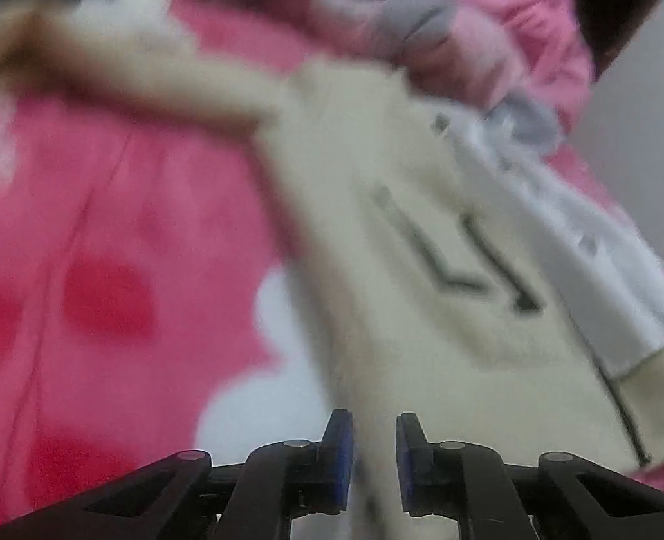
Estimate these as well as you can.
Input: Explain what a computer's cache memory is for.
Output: It keeps frequently used data close to the processor so it can be accessed faster.
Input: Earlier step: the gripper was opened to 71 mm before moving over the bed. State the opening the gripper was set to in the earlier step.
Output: 71 mm
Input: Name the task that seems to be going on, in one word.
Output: Folding
Input: Now find how far the pink flowered blanket at (51, 304) is from the surface at (294, 134). (Unit: inches)
Output: 8.8 inches.
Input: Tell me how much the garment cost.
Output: Can't tell from the photo.
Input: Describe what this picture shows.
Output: A black two-fingered gripper is held over a cream long-sleeved garment with dark trim, lying on a pink, red and white blanket.
Input: Out of the pink flowered blanket at (51, 304) and the surface at (484, 228), which is closer in?
Output: The pink flowered blanket at (51, 304).
